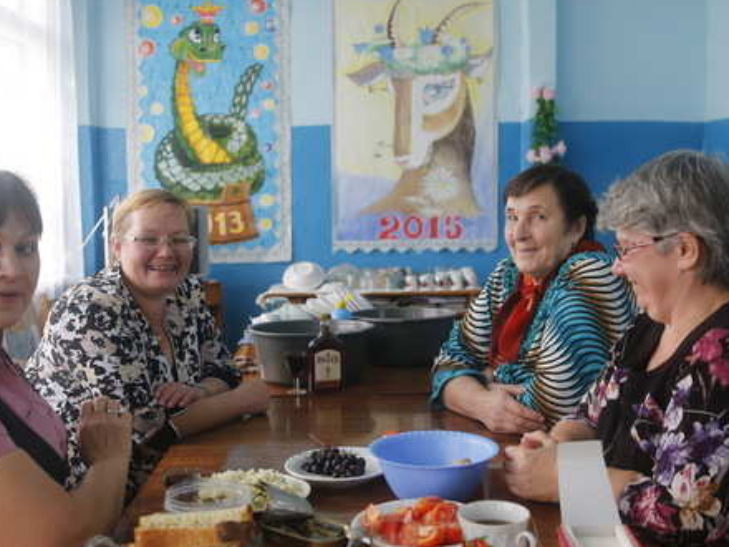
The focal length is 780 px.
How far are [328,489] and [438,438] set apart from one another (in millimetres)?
217

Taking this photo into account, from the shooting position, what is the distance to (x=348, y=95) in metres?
5.80

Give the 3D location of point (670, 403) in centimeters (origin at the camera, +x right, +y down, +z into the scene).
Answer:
(48, 20, 123)

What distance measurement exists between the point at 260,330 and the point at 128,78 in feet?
13.7

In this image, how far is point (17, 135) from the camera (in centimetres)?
482

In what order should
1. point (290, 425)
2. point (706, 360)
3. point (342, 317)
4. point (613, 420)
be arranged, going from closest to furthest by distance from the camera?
point (706, 360), point (613, 420), point (290, 425), point (342, 317)

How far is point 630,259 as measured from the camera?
1354 millimetres

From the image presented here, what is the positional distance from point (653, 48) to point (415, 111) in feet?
6.06

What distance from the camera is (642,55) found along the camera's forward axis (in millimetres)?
5863

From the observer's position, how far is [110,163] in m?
5.89

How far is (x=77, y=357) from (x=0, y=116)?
10.9 feet

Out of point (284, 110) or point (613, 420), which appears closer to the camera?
point (613, 420)

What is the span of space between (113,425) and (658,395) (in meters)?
0.95

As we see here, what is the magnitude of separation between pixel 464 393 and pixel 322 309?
0.92 m

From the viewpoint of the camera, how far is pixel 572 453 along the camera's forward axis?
109cm

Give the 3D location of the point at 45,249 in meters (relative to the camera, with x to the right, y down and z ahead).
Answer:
(-2.10, -0.16, 5.11)

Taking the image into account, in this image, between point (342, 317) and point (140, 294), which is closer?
point (140, 294)

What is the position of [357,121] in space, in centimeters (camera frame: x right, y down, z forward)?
(-6, -113, 581)

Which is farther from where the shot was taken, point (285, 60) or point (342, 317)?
point (285, 60)

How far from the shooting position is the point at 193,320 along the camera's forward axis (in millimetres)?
2197

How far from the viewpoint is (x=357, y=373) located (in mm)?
2180

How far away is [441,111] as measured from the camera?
5802 millimetres

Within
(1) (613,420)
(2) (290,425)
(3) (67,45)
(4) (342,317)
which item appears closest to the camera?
(1) (613,420)
